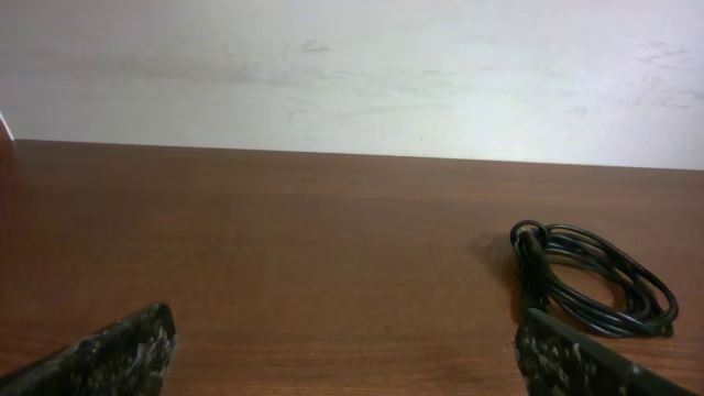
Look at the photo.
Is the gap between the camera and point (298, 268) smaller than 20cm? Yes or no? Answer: no
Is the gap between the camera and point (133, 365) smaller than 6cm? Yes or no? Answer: no
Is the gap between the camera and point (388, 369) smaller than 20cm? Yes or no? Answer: no
